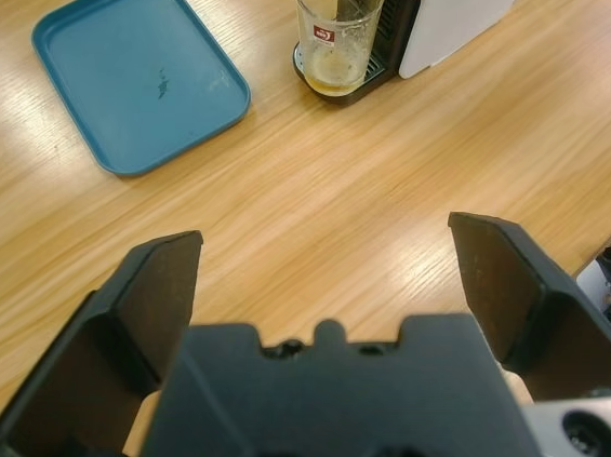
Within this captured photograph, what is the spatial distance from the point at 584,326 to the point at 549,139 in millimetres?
381

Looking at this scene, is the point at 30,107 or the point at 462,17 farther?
the point at 30,107

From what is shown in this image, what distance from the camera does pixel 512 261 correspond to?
0.266ft

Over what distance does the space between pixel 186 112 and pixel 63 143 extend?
13.0cm

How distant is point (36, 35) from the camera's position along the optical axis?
0.381m

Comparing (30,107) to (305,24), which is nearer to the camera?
(305,24)

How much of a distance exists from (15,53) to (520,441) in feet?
1.804

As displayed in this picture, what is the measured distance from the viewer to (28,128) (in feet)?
1.171

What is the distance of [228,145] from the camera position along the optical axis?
13.85 inches

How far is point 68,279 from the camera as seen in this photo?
309 mm

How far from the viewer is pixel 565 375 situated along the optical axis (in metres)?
0.067

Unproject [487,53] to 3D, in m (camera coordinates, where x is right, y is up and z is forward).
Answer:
(0.217, 0.208, 0.389)

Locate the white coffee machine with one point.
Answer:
(454, 19)

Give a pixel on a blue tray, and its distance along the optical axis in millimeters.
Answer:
(140, 71), 376 millimeters

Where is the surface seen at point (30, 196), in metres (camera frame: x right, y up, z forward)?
(-0.274, 0.032, 0.334)

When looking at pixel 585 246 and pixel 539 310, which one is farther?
pixel 585 246

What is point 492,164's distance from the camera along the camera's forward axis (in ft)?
1.133

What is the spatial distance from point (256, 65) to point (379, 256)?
10.06 inches

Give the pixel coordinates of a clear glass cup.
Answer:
(339, 36)

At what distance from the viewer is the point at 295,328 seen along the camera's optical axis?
0.968 ft
